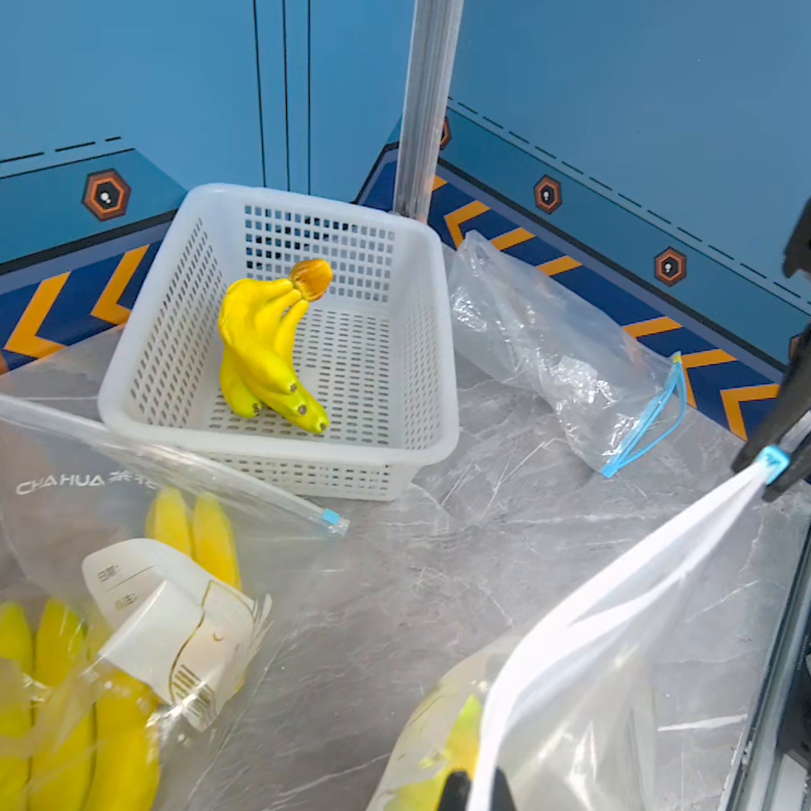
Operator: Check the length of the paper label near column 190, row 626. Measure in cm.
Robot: Around 9.3cm, longest side.
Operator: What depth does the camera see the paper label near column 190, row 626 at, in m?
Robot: Maybe 0.298m.
